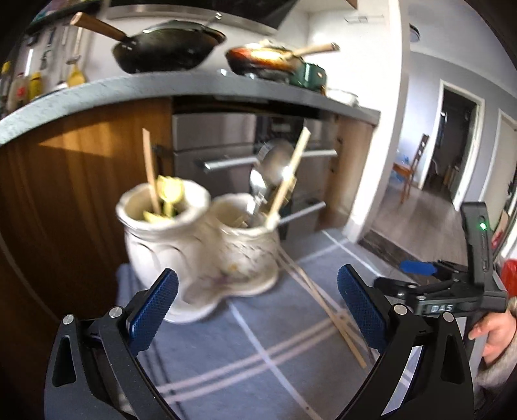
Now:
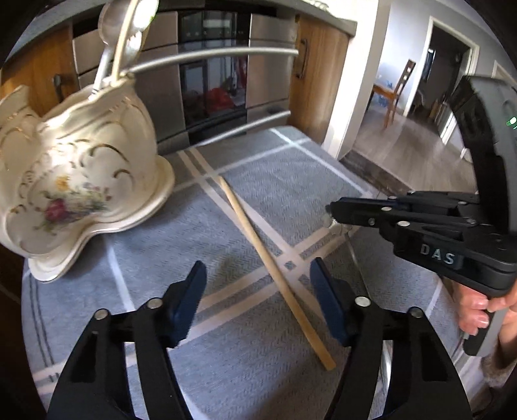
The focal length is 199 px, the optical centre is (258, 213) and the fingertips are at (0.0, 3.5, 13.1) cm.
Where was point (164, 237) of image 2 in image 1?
[271, 301]
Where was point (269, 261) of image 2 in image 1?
[331, 315]
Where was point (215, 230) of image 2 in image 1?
[301, 299]
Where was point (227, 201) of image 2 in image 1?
[305, 282]
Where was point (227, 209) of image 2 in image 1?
[306, 287]
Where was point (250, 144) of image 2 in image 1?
[312, 244]
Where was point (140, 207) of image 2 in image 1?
[262, 283]
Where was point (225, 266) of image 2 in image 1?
[308, 317]
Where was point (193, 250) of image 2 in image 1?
[290, 309]
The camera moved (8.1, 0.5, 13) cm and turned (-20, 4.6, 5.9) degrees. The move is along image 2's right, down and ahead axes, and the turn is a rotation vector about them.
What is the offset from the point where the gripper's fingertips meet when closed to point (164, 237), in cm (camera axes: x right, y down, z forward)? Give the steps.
In image 1: (271, 301)
Lens distortion: too large to triangulate
Depth ≈ 15.1 cm
Right of the camera ≈ -7.8 cm
Down from the camera ≈ 2.0 cm
From the fingertips = (right, down, depth) - fingertips = (-7.8, 2.0, 15.1) - (0.0, 3.5, 13.1) = (-7.8, -1.5, 2.0) cm
Between the fingers? no
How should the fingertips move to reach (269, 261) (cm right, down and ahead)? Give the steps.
In image 1: (331, 315)
Lens distortion: too large to triangulate
Depth ≈ 14.4 cm
Right of the camera = (x - centre x) × depth / focal length = (269 - 258) × 14.4 / 199 = 0.8 cm
Down from the camera = (y - centre y) × depth / focal length = (261 - 213) × 14.4 / 199 = 3.5 cm
From the fingertips = (right, down, depth) - fingertips = (0.8, 3.5, 14.4) - (0.0, 3.5, 13.1) = (0.8, 0.0, 1.3) cm
Between the fingers? maybe
